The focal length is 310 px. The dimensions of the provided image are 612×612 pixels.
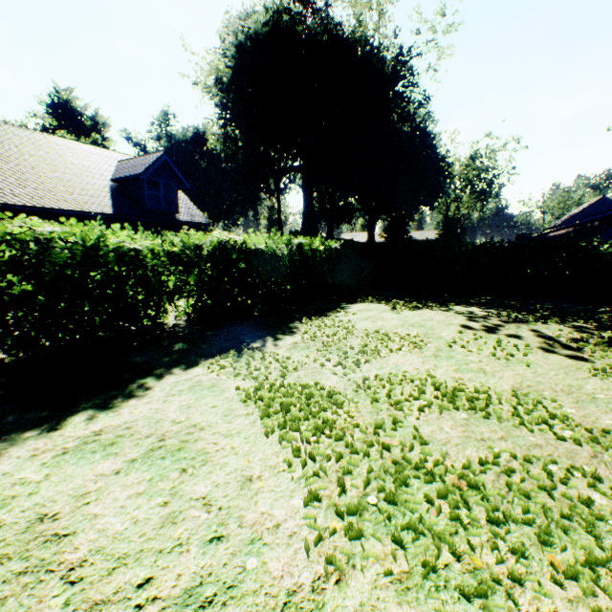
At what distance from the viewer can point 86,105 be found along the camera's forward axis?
42.7 metres

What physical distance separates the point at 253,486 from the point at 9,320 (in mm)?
4393

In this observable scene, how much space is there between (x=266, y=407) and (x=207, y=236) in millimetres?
5286

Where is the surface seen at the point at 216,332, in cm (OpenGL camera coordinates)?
(-213, -63, -729)

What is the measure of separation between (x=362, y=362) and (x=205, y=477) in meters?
3.77

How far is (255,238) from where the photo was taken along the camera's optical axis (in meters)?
8.91

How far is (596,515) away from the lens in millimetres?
2406

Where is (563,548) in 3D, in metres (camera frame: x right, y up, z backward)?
(1.79, -1.68, -2.12)

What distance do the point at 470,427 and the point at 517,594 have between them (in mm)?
1887

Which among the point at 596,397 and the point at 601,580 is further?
the point at 596,397

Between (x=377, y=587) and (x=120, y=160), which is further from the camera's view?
(x=120, y=160)

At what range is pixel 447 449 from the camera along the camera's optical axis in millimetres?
3137

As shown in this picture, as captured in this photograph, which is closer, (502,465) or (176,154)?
(502,465)

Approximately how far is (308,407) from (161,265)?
172 inches

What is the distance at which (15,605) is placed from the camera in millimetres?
1837

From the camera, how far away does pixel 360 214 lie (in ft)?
213

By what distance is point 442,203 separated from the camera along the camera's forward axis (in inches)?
2566

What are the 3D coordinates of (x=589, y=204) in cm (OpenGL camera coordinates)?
(4558, 1637, -4919)

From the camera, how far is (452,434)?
3.41m

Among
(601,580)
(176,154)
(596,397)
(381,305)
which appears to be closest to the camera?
(601,580)

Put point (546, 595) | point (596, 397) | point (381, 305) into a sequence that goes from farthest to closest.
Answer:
point (381, 305) > point (596, 397) > point (546, 595)

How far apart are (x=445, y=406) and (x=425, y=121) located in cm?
4955

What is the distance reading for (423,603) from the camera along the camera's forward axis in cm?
177
